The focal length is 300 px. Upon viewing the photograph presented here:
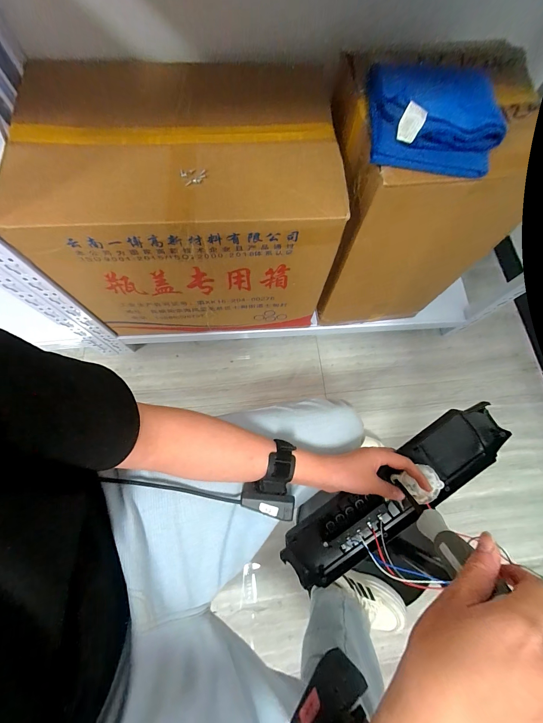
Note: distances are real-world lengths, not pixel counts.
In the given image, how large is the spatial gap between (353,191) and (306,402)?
38.9cm

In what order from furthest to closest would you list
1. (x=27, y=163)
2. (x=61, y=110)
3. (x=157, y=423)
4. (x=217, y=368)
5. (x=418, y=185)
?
(x=217, y=368) > (x=61, y=110) > (x=27, y=163) > (x=418, y=185) > (x=157, y=423)

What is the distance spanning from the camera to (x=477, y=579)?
0.710 ft

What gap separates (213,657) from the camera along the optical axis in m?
0.35

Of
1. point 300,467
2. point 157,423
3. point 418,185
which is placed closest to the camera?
point 157,423

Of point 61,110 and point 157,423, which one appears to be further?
point 61,110

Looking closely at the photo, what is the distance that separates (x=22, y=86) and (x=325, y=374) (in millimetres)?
1018

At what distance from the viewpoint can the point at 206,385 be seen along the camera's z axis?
1.01m

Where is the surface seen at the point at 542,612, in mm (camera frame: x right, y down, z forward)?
(169, 157, 187)

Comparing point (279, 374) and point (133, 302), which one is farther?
point (279, 374)

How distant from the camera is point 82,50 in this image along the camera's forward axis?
705 mm

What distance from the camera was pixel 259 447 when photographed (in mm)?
379

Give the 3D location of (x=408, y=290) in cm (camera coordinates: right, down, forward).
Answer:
(36.1, -18.7, 79.1)

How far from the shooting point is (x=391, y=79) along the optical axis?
41.1 centimetres

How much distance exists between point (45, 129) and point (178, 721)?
2.917 feet

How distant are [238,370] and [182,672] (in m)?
0.77

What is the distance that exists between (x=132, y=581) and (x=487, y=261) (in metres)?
1.54

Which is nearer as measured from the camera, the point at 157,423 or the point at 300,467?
the point at 157,423

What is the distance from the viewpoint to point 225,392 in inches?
39.84

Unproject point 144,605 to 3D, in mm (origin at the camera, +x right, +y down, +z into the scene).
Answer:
(-142, 273, 335)

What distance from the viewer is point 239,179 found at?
0.52 metres

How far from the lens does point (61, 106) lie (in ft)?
2.11

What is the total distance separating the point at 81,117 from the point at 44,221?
379 mm
